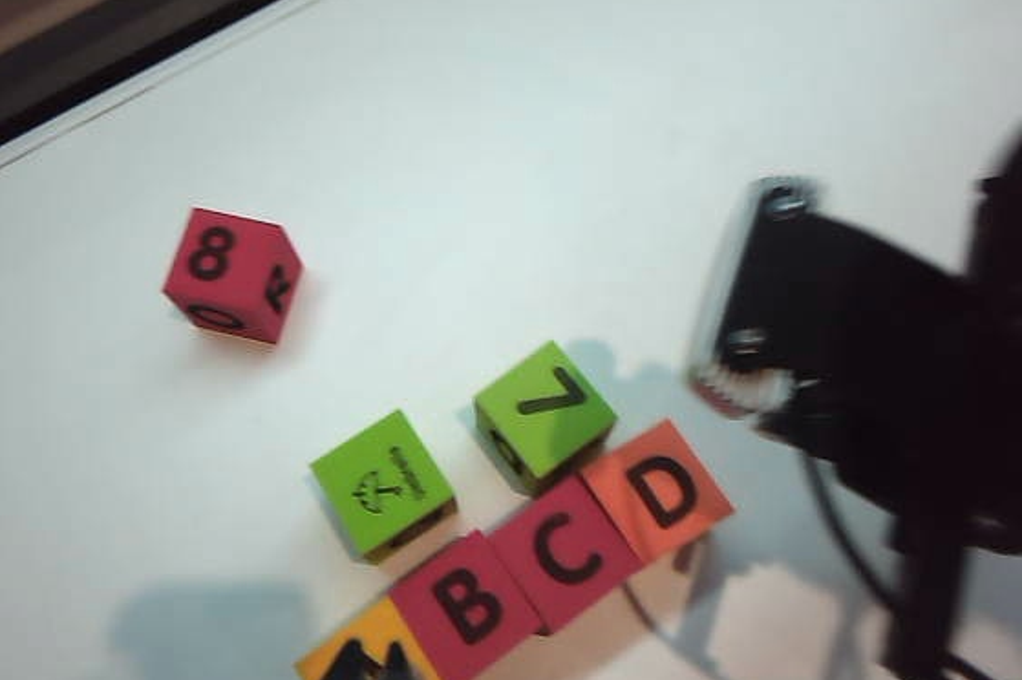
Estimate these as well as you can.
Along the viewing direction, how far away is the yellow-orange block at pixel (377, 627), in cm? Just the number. 36.7
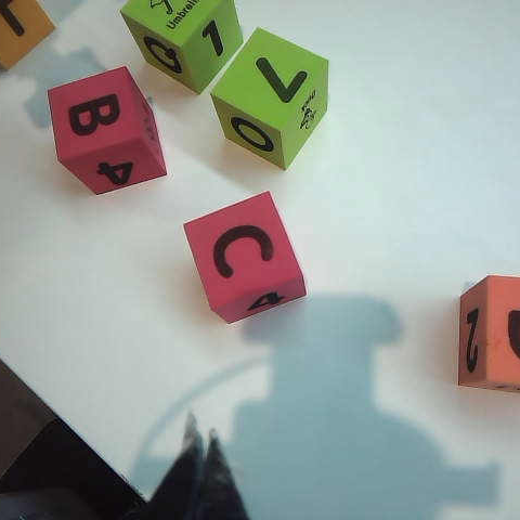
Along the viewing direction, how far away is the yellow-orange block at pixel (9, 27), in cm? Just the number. 35.2
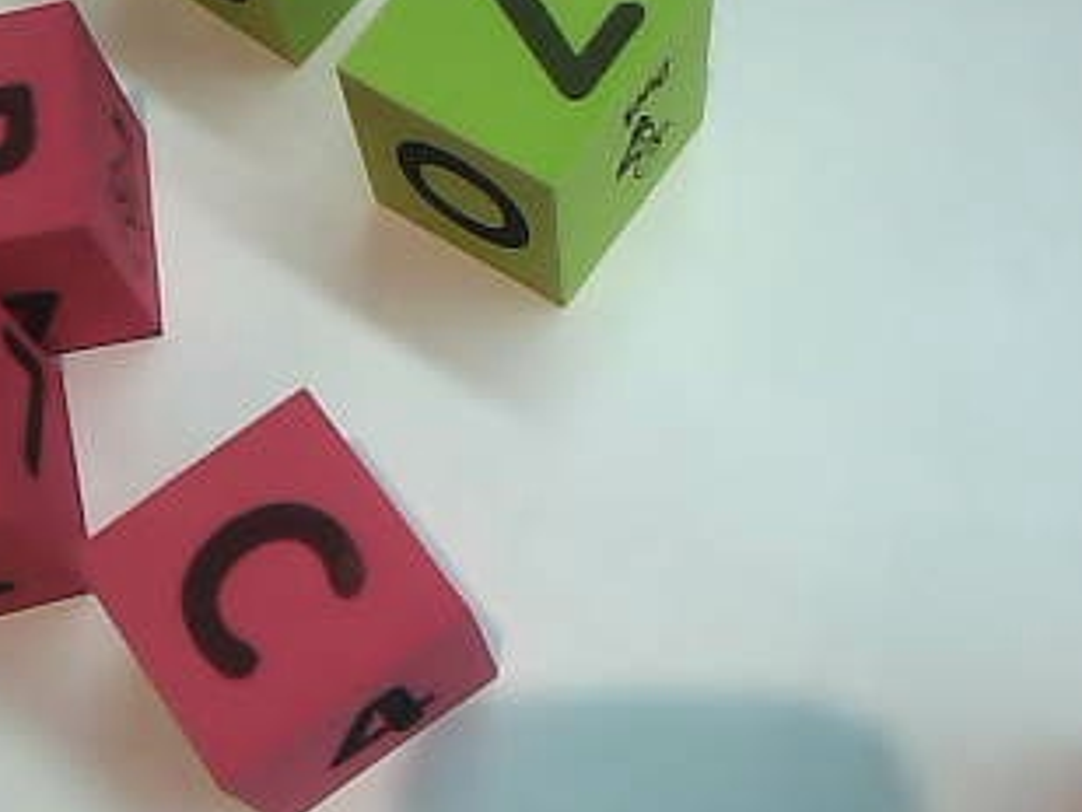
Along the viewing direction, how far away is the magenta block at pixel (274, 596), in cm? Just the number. 26.5
